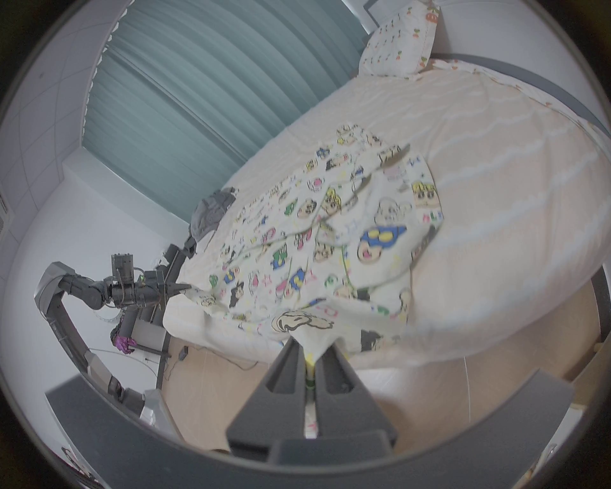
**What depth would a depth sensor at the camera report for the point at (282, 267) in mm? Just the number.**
286

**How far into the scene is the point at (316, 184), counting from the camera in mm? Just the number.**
358

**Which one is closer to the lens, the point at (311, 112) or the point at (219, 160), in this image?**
point at (311, 112)

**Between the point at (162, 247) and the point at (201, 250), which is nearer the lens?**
point at (201, 250)

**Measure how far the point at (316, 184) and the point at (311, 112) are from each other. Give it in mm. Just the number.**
912

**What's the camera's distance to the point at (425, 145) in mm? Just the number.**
215

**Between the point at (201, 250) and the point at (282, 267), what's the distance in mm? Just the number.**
688

